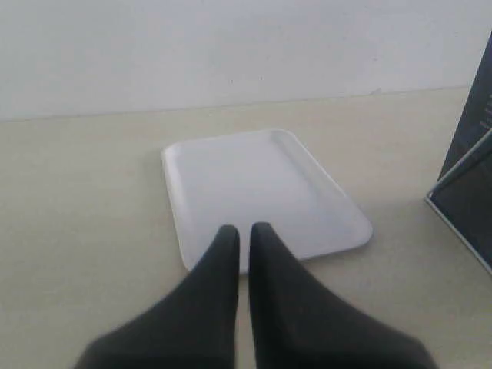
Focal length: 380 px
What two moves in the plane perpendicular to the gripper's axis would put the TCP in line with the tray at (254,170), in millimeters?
right by 11 millimeters / down by 108 millimeters
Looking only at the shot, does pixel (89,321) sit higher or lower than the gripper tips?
lower
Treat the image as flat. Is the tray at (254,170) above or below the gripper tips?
above
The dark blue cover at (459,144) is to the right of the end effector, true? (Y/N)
Y
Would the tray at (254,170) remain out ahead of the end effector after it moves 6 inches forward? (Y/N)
Y
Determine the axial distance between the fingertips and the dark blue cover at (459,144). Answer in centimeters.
approximately 27.6 centimeters
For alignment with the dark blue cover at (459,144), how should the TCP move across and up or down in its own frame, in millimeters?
right by 219 millimeters / down by 44 millimeters
